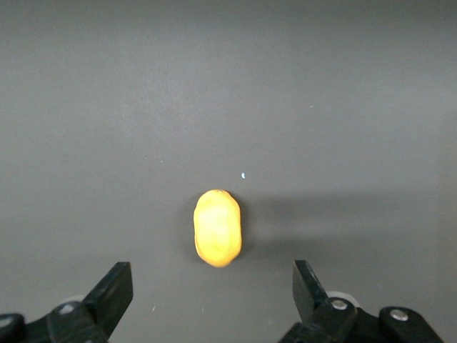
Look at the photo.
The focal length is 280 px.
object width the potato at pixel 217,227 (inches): 2.2
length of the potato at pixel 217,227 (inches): 3.6
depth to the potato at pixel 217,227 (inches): 12.4
